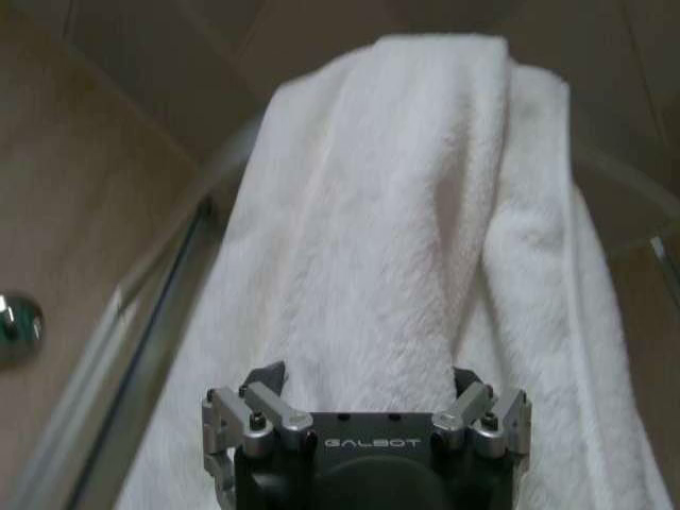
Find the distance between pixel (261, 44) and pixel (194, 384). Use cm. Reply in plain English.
roughly 65.8 centimeters

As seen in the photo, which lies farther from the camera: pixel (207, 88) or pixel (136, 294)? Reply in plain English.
Pixel (207, 88).

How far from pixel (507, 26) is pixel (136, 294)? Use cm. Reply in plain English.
About 80.8 centimeters apart.

